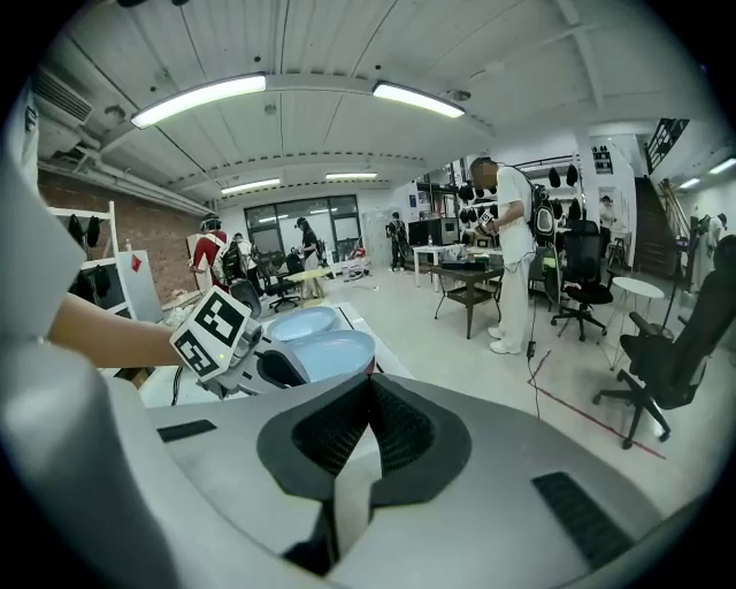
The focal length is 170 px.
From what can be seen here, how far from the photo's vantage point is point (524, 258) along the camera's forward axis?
1.025 m

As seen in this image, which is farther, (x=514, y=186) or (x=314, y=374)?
(x=514, y=186)

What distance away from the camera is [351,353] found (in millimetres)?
409

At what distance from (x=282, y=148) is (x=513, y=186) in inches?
135.47

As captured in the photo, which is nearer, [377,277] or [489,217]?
[489,217]

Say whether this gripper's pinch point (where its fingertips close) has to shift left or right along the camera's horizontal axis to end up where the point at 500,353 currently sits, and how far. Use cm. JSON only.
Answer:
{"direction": "right", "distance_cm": 119.8}

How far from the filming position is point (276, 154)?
255.3cm

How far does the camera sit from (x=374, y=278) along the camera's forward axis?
14.602 ft

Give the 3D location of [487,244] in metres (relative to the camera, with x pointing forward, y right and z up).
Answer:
(2.785, 2.159, 0.807)

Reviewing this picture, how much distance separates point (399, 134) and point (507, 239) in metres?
2.882

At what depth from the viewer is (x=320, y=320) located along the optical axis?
63.5cm

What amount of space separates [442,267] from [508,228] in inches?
30.76

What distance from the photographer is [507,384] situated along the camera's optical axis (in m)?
0.993

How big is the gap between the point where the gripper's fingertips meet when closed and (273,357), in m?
0.189

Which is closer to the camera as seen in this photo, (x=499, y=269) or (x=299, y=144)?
(x=499, y=269)

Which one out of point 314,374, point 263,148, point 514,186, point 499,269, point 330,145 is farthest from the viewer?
point 330,145

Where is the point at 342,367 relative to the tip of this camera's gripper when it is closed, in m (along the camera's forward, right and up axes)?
(0.274, -0.055, -0.130)

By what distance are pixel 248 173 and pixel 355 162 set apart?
2.220 meters

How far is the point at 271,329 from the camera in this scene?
575 mm

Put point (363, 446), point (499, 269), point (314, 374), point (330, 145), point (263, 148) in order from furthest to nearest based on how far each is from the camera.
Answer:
point (330, 145)
point (263, 148)
point (499, 269)
point (314, 374)
point (363, 446)

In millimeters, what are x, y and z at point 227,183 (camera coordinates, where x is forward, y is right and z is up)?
(2976, -3247, 2411)

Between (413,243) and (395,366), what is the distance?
10.675 feet

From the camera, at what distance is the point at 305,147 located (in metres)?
2.590

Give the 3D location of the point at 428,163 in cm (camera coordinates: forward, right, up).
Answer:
(383.0, 154.2, 323.1)

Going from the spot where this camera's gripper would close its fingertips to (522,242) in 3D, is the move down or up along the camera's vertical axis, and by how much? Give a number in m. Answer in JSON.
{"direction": "up", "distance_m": 0.390}

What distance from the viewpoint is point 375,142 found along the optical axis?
2778mm

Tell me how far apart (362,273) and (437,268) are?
3316 millimetres
